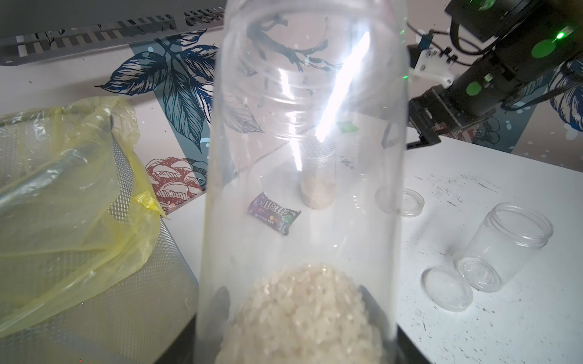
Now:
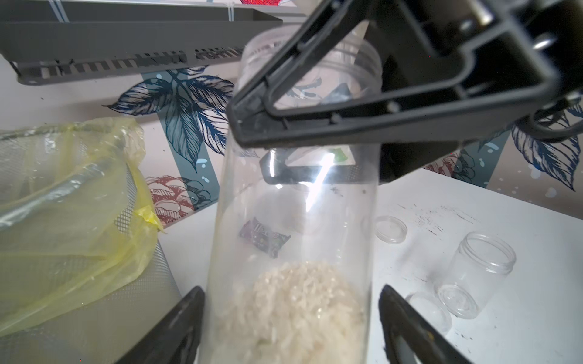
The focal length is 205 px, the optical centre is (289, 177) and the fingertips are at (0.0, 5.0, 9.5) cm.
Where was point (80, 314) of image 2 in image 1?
[87, 306]
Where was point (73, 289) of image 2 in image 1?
[71, 285]
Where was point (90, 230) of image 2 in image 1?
[78, 224]
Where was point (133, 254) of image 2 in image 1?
[135, 242]
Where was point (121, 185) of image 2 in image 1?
[109, 171]
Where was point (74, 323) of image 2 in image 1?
[82, 315]
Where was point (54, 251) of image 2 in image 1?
[38, 249]
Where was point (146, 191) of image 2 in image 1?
[145, 175]
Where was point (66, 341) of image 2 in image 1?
[76, 333]
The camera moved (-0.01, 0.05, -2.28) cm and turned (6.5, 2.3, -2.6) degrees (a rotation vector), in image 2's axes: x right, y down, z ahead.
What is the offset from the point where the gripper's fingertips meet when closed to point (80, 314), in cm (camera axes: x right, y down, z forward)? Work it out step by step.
Match in image 1: (87, 306)
Lens distortion: small
Without the rotation = (87, 306) rotated by (-6.5, -2.3, 2.6) degrees = (45, 337)
Parallax in x = 45 - 80 = -35 px
Pixels from centre = 45 - 289 = -244 px
Depth = (focal length · move right - pixels from centre · move ahead) / parallax = (205 · (-0.01) - (-244) · (-2.28)) / (-35) = (-2.05 - 556.32) / (-35) = -558.37 / (-35) = 16.0 cm
Right of the camera ≈ -16.4 cm
Down from the camera ≈ 10.0 cm
Offset = (right, down, depth) - fingertips = (-16.4, 10.0, 16.0) - (0.0, 5.0, 9.5) = (-16.4, 5.0, 6.5) cm
Between the fingers? no
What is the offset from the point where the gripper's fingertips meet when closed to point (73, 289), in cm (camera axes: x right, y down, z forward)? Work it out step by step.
Match in image 1: (71, 285)
Lens distortion: small
Without the rotation = (71, 285) rotated by (-6.5, -2.3, 2.6) degrees = (30, 311)
Parallax in x = 30 - 73 = -43 px
Pixels from centre = 30 - 289 = -259 px
Depth = (focal length · move right - pixels from centre · move ahead) / parallax = (205 · (-0.01) - (-259) · (-2.28)) / (-43) = (-2.05 - 590.52) / (-43) = -592.57 / (-43) = 13.8 cm
Right of the camera ≈ -14.7 cm
Down from the camera ≈ 7.1 cm
Offset = (right, down, depth) - fingertips = (-14.7, 7.1, 13.8) - (0.0, 5.0, 9.5) = (-14.7, 2.1, 4.3) cm
Between the fingers? no
